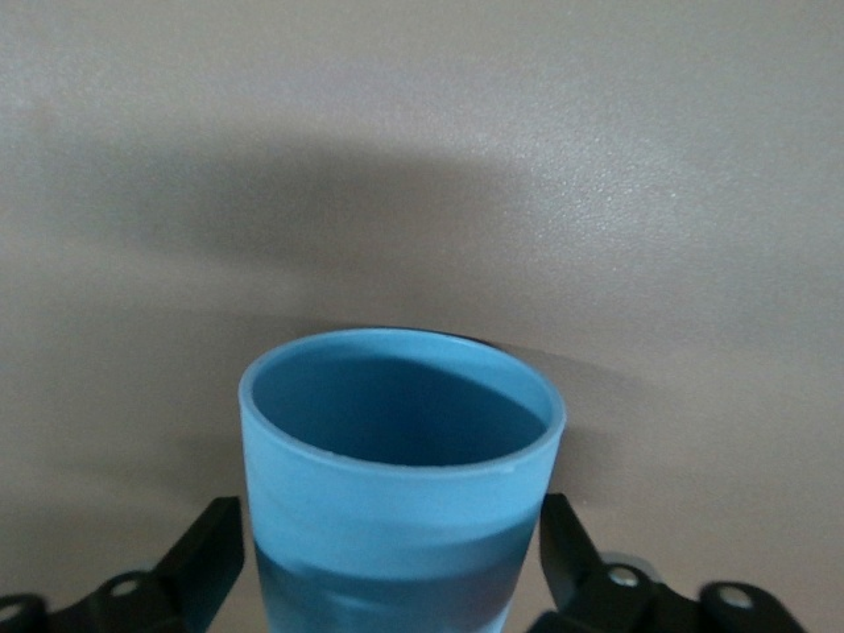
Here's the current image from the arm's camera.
> What's the left-right and up-down distance between where the gripper is pointing and the light-blue cup located at (400, 447) in cm?
0.3 cm right, 1.7 cm up.
> Please report the distance between the lens and the light-blue cup located at (400, 447). (Unit: cm)
Around 16.7 cm.
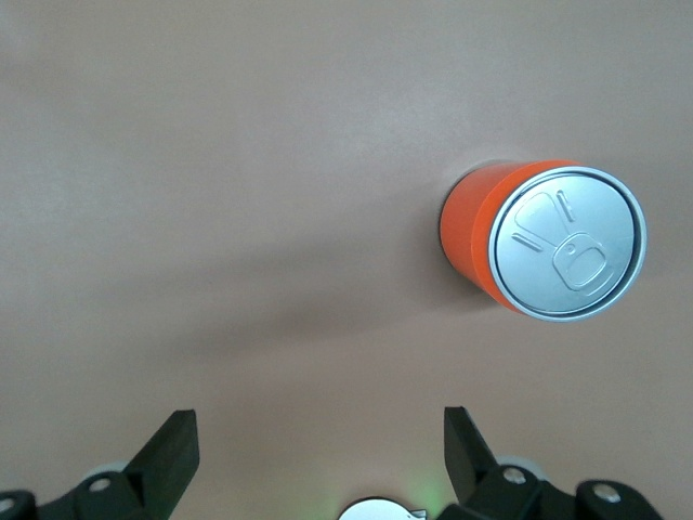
> What's the left-right and up-down distance between where the gripper is pointing and the can located at (547, 235) in cm?
21.9 cm right, 5.5 cm up.
> Please report the distance between the lens and the can located at (547, 235). (Unit: cm)
Around 43.3 cm.
